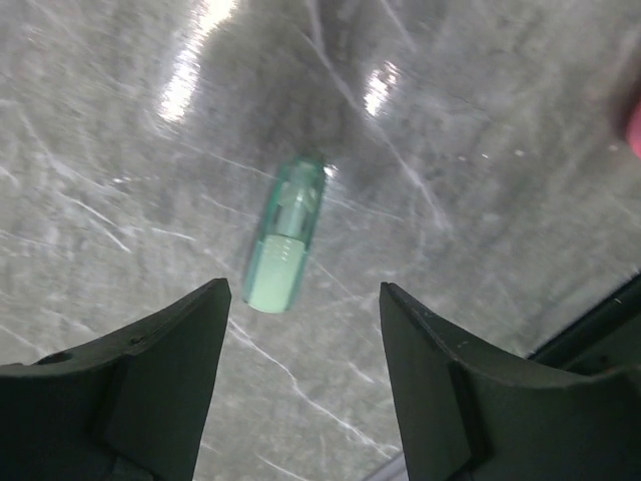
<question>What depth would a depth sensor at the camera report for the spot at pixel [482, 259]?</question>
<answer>212 mm</answer>
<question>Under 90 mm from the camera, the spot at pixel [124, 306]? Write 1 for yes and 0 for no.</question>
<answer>0</answer>
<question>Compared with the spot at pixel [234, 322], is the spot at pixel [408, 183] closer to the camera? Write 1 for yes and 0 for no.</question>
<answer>1</answer>
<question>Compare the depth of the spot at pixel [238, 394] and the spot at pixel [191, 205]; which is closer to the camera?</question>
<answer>the spot at pixel [191, 205]</answer>
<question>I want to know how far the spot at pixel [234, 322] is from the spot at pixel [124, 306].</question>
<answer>61 mm</answer>
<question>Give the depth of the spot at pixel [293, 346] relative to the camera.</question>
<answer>243 mm</answer>
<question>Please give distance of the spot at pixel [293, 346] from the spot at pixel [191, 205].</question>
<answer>109 mm</answer>
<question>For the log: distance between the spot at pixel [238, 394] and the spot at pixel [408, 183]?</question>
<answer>183 mm</answer>
